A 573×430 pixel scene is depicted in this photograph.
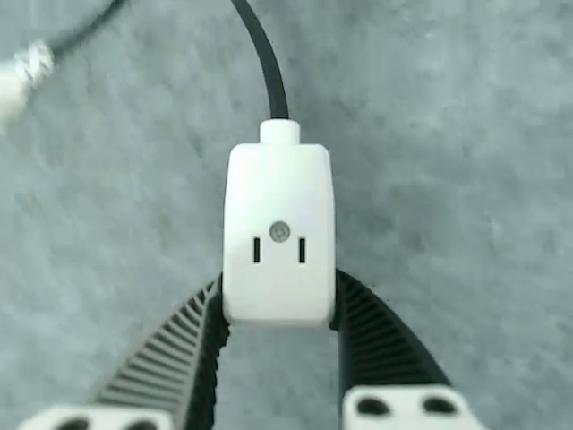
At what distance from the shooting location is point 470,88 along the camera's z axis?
0.557ft

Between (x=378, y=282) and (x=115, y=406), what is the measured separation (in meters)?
0.12

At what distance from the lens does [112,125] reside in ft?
0.57

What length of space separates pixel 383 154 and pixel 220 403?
122mm

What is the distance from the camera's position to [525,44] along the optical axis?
17.1 centimetres

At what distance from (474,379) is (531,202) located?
7.6 centimetres

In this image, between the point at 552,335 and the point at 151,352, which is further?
the point at 552,335

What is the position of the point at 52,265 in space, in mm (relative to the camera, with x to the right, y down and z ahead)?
(-97, 21, 169)

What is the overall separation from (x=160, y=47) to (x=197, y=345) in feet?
0.44

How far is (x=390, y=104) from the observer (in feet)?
0.56

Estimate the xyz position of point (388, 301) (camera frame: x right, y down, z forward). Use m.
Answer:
(0.042, 0.035, 0.166)

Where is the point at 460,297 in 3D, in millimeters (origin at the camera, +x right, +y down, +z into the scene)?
(72, 34, 166)

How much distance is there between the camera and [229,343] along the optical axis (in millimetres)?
166

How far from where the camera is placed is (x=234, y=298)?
0.11 meters

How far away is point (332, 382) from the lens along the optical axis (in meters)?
0.16

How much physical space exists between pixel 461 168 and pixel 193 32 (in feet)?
0.42

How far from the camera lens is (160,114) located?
172 mm

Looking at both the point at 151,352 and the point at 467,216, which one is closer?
the point at 151,352

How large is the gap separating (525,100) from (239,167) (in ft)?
0.43

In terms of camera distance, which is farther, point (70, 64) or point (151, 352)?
point (70, 64)

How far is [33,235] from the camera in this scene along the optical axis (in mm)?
170
